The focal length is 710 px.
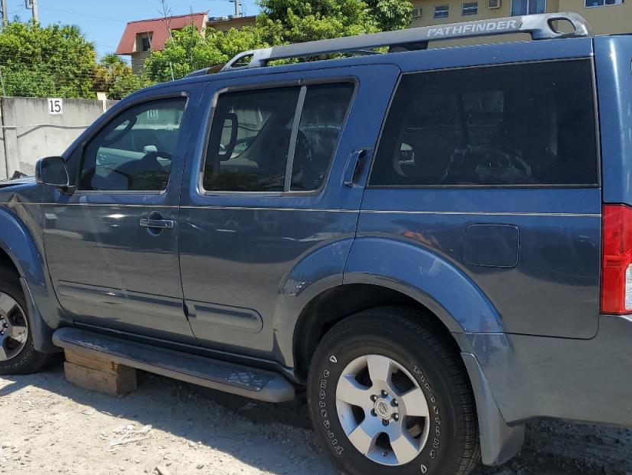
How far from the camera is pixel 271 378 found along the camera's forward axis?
11.6 feet

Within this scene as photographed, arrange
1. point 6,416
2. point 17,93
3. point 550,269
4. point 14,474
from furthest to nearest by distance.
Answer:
point 17,93 → point 6,416 → point 14,474 → point 550,269

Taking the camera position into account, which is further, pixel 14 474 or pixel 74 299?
pixel 74 299

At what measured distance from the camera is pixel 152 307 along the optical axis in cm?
405

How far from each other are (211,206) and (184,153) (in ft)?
1.35

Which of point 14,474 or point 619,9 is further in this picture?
point 619,9

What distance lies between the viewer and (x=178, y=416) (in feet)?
14.1

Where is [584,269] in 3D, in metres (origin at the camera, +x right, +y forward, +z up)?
(0.98, 2.56, -0.12)

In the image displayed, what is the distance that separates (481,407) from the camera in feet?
9.28

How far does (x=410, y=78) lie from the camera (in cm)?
317

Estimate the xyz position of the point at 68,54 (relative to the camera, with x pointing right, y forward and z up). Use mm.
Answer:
(-11033, 32584, 8169)

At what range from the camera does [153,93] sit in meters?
4.21

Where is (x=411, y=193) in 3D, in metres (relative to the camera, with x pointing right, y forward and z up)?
(0.41, 3.04, 0.19)

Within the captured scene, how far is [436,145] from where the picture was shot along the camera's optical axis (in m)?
3.05

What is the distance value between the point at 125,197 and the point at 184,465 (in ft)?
5.02

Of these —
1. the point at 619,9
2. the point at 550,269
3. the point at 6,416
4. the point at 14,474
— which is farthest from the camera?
the point at 619,9

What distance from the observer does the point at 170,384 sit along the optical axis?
4.80 m

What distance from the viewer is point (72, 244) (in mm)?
4400

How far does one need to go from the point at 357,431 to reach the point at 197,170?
162 centimetres

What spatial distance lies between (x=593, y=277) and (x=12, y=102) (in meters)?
21.7

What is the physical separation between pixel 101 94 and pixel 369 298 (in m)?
23.4

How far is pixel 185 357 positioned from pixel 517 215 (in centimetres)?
208

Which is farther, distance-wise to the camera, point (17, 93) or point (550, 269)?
point (17, 93)
